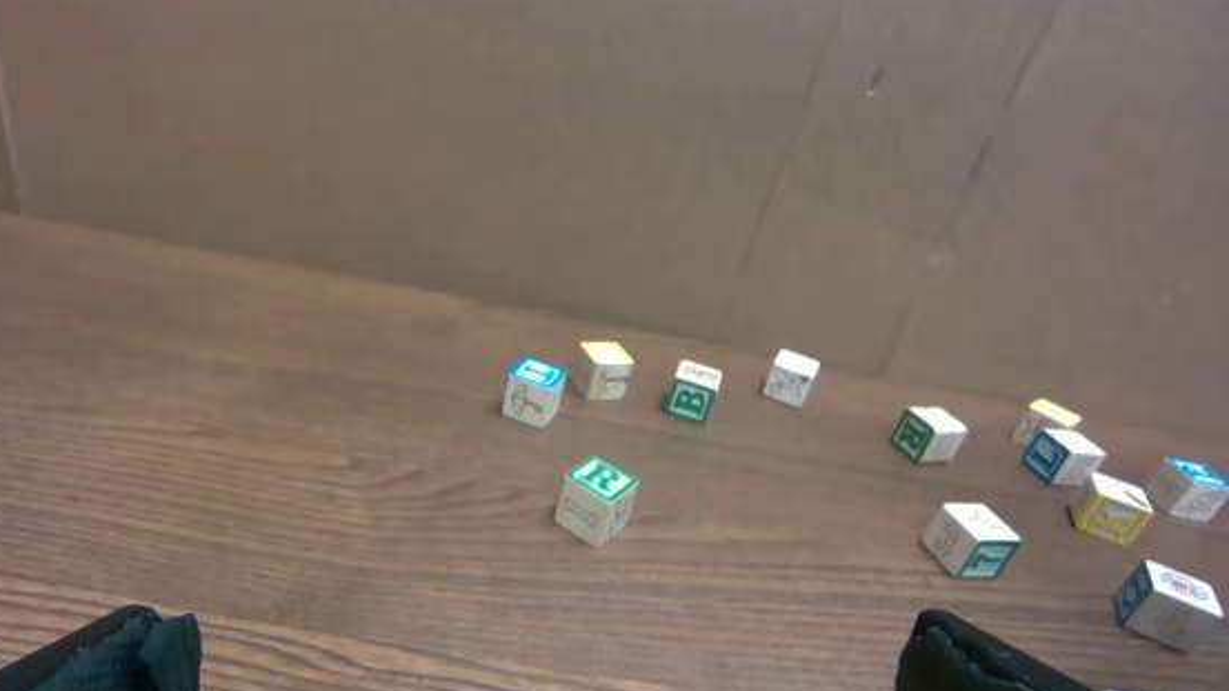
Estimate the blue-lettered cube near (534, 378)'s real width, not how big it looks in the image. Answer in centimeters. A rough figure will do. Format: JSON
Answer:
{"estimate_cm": 3}
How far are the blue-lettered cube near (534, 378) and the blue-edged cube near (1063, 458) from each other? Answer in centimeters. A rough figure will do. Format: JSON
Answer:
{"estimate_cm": 38}
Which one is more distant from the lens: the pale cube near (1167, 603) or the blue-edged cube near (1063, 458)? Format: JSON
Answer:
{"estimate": "blue-edged cube"}
